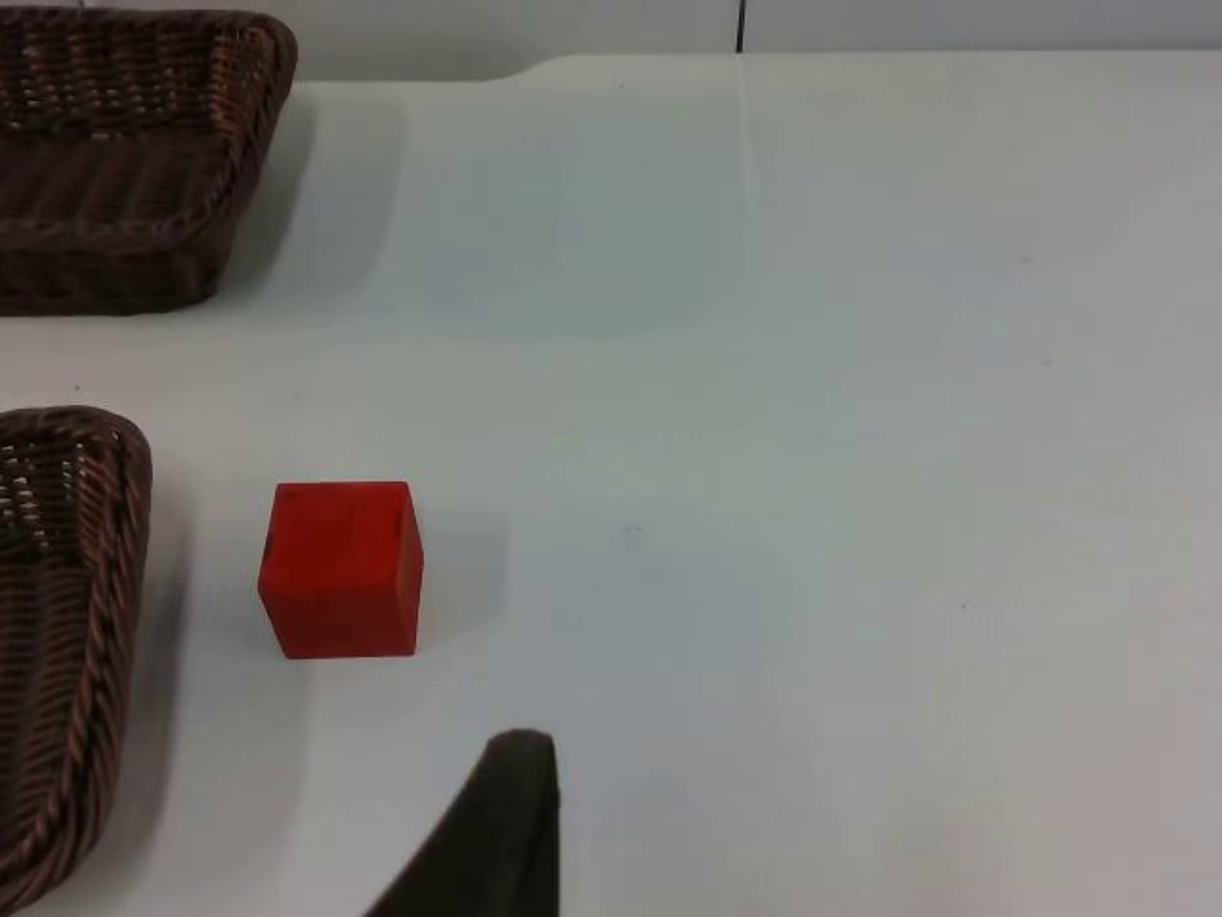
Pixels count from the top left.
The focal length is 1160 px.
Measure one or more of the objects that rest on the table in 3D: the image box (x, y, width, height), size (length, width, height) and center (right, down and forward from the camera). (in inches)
red cube: [258, 483, 166, 176]; [2.0, 1.8, 2.1]; [-3.8, 1.8, 17.1] in

